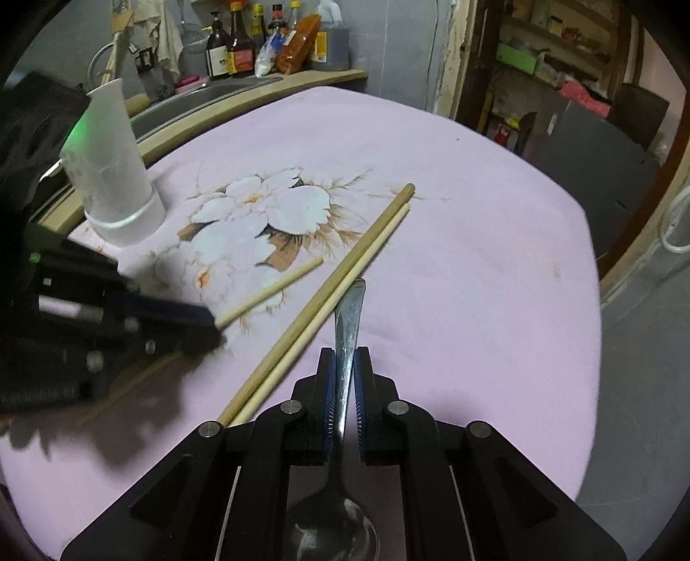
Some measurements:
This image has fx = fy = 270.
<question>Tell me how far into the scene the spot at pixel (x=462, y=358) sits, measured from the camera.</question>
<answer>12.1 centimetres</answer>
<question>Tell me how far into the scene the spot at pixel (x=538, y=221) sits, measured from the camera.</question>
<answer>18.9 centimetres</answer>
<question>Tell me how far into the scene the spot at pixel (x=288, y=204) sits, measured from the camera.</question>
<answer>18.2 centimetres</answer>
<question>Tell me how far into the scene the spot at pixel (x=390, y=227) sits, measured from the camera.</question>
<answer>17.3 centimetres</answer>
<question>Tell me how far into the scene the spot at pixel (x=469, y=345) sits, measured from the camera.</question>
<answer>12.5 centimetres</answer>
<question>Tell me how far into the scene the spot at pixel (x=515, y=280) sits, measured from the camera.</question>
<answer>15.0 centimetres</answer>
